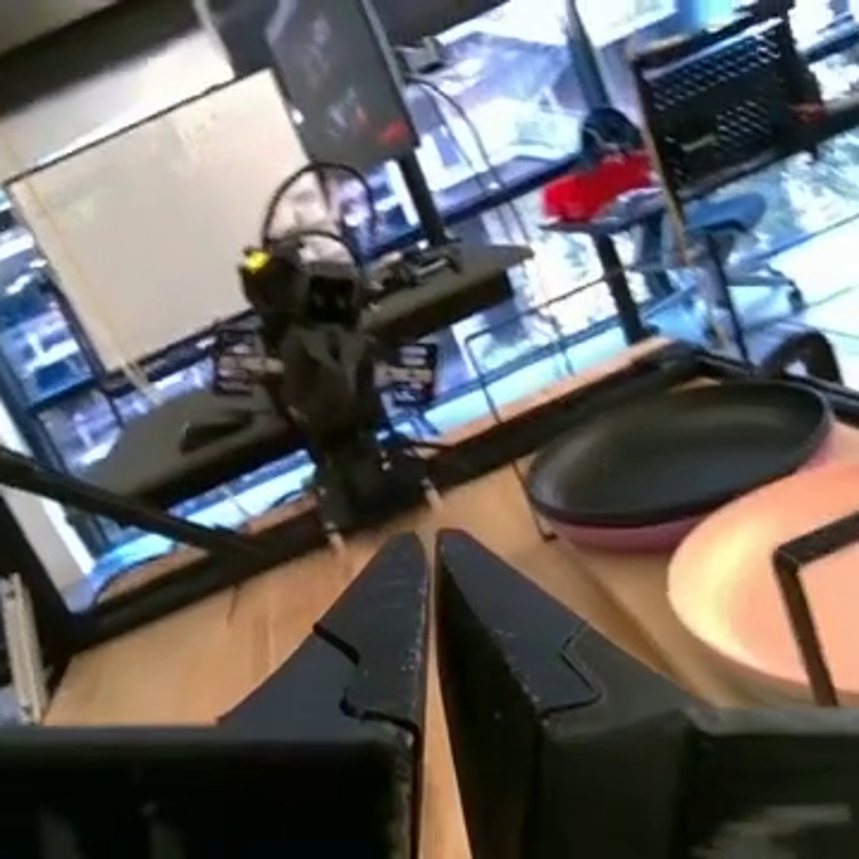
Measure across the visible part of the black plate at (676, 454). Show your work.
Actual size ≈ 18.9 cm
Opposite edges: (531, 491), (830, 417)
Apparent size = √((830 - 531)² + (491 - 417)²) = 308 px
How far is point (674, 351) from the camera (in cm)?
83.6
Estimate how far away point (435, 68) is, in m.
3.452
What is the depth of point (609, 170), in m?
2.669
